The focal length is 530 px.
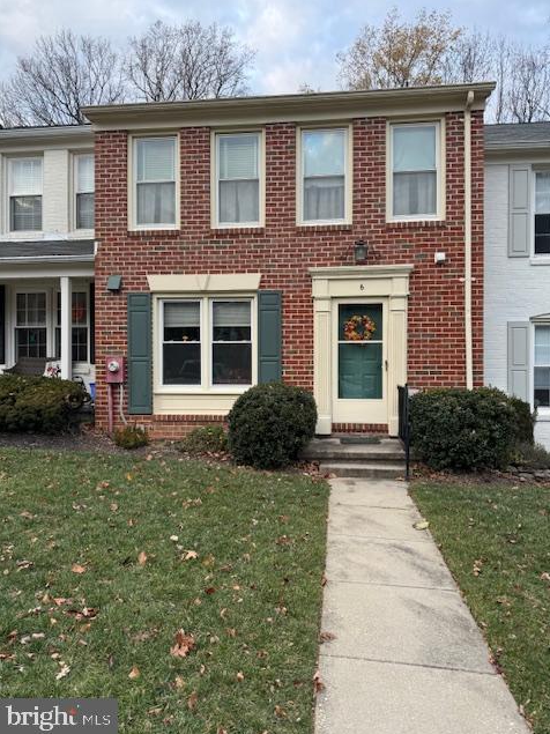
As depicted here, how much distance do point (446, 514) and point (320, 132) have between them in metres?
6.23

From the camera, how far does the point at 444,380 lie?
8281mm

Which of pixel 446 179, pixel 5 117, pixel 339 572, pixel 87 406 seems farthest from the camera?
pixel 5 117

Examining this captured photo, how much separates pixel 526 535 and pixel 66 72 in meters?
25.5

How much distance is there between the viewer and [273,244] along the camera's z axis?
8.56 meters

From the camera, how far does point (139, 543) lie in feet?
14.2

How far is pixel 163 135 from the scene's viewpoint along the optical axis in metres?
8.81

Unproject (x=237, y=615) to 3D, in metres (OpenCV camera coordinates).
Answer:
(-0.23, 1.53, 3.27)

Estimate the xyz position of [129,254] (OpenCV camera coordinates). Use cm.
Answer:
(-240, -186, 881)

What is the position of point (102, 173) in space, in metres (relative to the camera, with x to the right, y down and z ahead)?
(-2.86, -3.19, 8.81)

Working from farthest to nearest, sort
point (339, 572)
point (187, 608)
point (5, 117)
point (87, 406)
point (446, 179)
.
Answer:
point (5, 117)
point (87, 406)
point (446, 179)
point (339, 572)
point (187, 608)

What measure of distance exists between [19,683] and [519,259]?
367 inches

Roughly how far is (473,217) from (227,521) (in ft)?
19.8

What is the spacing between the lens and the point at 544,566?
417 cm

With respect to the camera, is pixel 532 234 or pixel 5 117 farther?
pixel 5 117

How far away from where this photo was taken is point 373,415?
27.7 feet

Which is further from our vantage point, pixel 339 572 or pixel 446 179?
pixel 446 179

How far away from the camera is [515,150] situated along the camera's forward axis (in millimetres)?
9113

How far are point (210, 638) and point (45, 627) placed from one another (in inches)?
37.9

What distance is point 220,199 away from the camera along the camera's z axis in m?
8.78

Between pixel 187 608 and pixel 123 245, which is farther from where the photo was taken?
pixel 123 245

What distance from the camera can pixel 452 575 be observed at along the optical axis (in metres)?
4.12

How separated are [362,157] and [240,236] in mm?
2272
